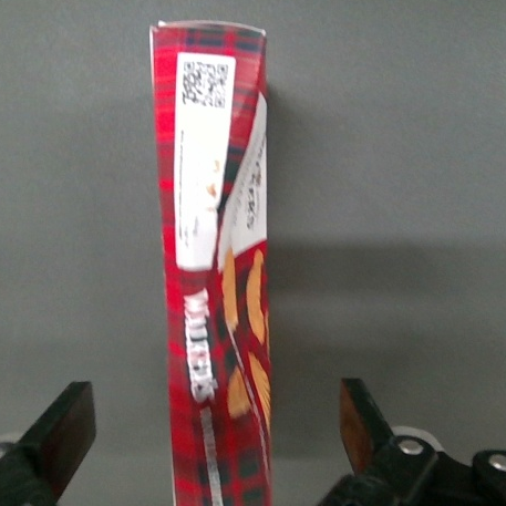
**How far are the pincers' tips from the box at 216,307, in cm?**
2.9 centimetres

